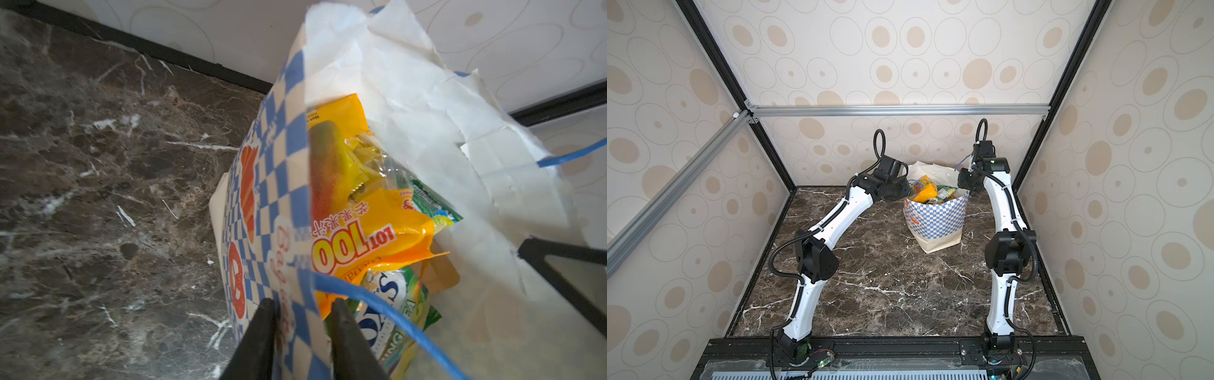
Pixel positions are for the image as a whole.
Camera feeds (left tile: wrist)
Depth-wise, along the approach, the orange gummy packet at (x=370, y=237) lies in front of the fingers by 5.9 centimetres.
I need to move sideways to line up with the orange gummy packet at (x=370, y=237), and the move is 5.1 centimetres right.
